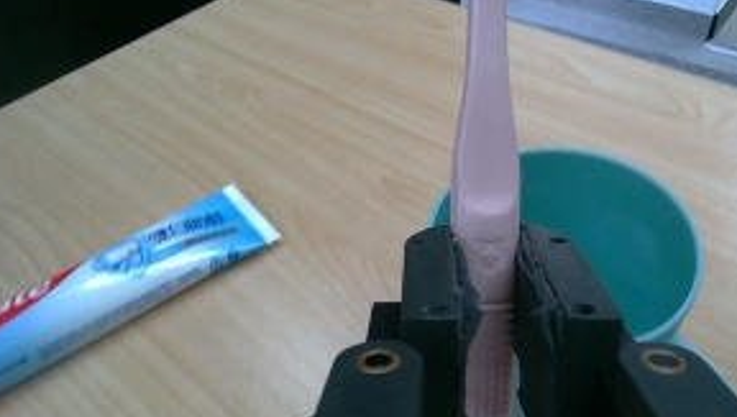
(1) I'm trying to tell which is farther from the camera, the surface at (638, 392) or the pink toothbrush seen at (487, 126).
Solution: The pink toothbrush seen at (487, 126).
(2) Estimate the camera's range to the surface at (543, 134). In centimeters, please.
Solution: 36.4 centimeters.
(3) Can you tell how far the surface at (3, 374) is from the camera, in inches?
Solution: 11.1 inches.
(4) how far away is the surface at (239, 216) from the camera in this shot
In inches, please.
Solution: 13.5 inches.
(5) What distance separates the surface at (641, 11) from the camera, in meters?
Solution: 1.525 meters.
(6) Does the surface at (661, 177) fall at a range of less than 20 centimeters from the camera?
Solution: No.
